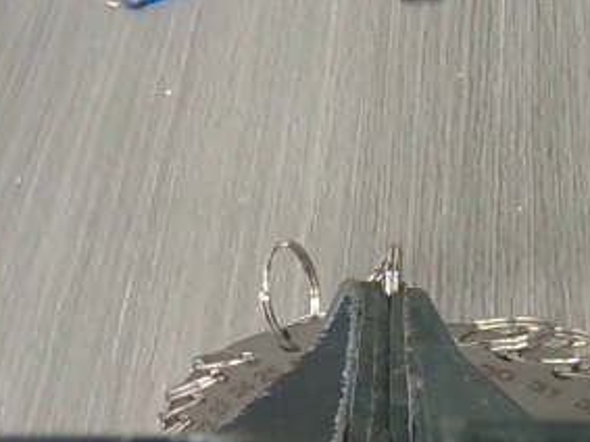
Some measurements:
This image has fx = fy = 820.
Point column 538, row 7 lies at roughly 0.350 meters from the camera.
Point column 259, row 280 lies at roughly 0.343 meters from the camera.
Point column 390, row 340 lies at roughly 0.113 meters from the camera.
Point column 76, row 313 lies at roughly 0.378 meters from the camera.
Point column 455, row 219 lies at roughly 0.315 meters from the camera.
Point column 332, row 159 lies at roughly 0.358 meters from the camera.
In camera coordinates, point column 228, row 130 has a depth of 0.395 meters.
